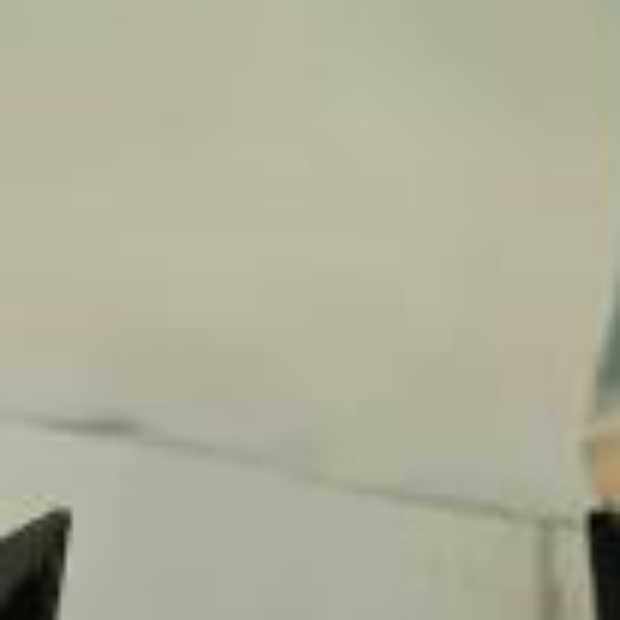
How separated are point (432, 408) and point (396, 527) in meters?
0.032

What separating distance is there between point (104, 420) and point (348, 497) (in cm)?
5.9

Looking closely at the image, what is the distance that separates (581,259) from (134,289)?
9.5 cm

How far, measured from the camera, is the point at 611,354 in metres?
0.231

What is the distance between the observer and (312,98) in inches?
9.19

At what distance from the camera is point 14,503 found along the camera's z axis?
32.7 cm

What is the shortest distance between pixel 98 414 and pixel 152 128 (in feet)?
0.242

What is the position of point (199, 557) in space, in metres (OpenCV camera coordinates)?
(-0.025, 0.055, 0.306)

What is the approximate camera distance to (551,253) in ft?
0.744

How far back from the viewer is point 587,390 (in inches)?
9.33

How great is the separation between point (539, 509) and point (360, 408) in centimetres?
3.8

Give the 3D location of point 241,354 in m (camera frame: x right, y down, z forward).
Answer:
(-0.014, 0.009, 0.270)

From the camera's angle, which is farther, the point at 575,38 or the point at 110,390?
the point at 110,390

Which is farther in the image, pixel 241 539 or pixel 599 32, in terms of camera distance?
pixel 241 539

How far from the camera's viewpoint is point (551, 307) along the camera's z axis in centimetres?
23.2

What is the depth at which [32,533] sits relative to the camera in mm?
184

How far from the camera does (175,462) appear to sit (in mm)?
294

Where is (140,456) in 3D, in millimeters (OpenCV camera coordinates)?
(-37, 32, 299)

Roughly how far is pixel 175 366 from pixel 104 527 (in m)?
0.056

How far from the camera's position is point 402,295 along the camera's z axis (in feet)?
0.803
